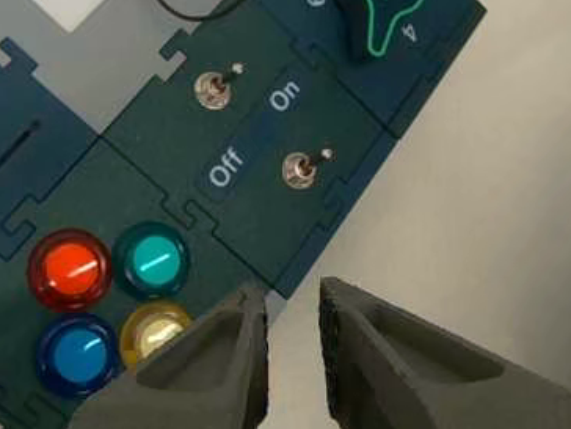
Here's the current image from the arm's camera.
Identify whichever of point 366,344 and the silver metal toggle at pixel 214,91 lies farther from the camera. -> the silver metal toggle at pixel 214,91
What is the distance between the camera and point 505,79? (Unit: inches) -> 19 in
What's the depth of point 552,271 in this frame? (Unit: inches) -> 20 in
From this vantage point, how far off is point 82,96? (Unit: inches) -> 11 in
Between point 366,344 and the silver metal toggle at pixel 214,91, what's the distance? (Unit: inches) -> 9 in
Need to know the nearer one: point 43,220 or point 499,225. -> point 43,220
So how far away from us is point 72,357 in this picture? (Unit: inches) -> 10 in
